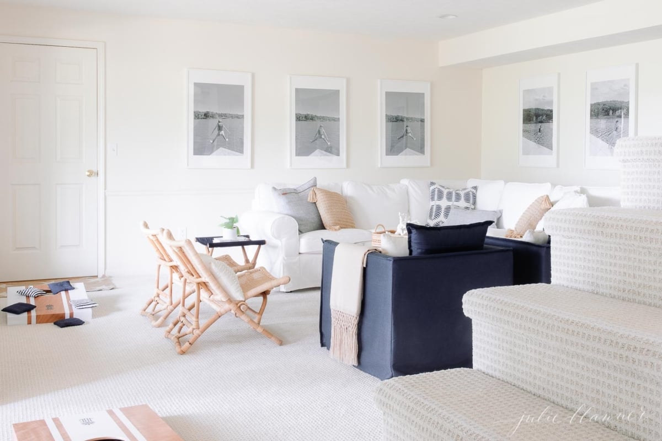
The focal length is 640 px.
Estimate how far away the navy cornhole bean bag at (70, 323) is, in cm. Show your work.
Opposite edges: (53, 324), (83, 320)
True size ≈ 21.8 cm
Size in pixels = √((83 − 53)² + (324 − 320)²) = 30 px
Depth = focal length × true size ÷ size in pixels = 640 × 21.8 ÷ 30 = 465.1 cm
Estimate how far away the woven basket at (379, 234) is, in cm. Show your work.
Opposite edges: (373, 246), (392, 229)
True size ≈ 19.5 cm
Size in pixels = √((392 − 373)² + (246 − 229)²) = 25 px
Depth = focal length × true size ÷ size in pixels = 640 × 19.5 ÷ 25 = 499.2 cm
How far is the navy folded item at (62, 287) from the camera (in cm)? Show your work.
Opposite edges: (49, 289), (71, 284)
True size ≈ 19.6 cm
Size in pixels = √((71 − 49)² + (289 − 284)²) = 23 px
Depth = focal length × true size ÷ size in pixels = 640 × 19.6 ÷ 23 = 545.4 cm
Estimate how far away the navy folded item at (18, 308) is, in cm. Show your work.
Opposite edges: (2, 308), (35, 308)
True size ≈ 24.5 cm
Size in pixels = 35 − 2 = 33 px
Depth = focal length × true size ÷ size in pixels = 640 × 24.5 ÷ 33 = 475.2 cm
